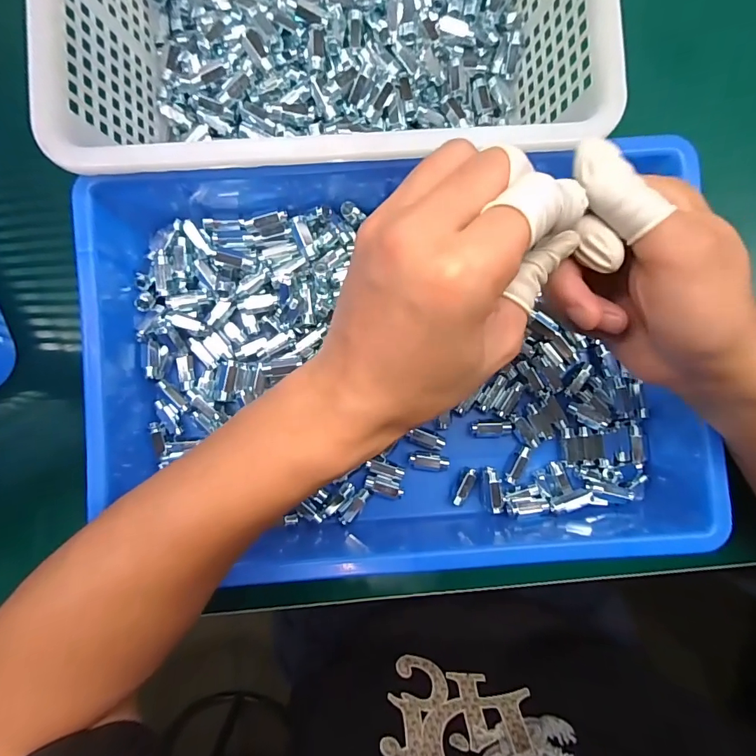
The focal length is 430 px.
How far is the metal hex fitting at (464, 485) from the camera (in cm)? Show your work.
Edges: (472, 468), (458, 506)
True size ≈ 2.8 cm
Size in pixels = √((472 - 458)² + (506 - 468)²) = 40 px
Depth = focal length · true size / size in pixels = 430 · 2.8 / 40 = 30.1 cm
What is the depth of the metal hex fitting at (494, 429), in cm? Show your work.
Edges: (470, 430), (512, 429)
True size ≈ 3.0 cm
Size in pixels = √((512 - 470)² + (430 - 429)²) = 42 px
Depth = focal length · true size / size in pixels = 430 · 3.0 / 42 = 30.7 cm
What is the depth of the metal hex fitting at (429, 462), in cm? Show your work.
Edges: (408, 459), (449, 464)
True size ≈ 2.9 cm
Size in pixels = √((449 - 408)² + (464 - 459)²) = 41 px
Depth = focal length · true size / size in pixels = 430 · 2.9 / 41 = 30.4 cm
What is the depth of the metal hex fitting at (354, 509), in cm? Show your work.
Edges: (368, 490), (341, 524)
True size ≈ 3.0 cm
Size in pixels = √((368 - 341)² + (524 - 490)²) = 43 px
Depth = focal length · true size / size in pixels = 430 · 3.0 / 43 = 30.0 cm
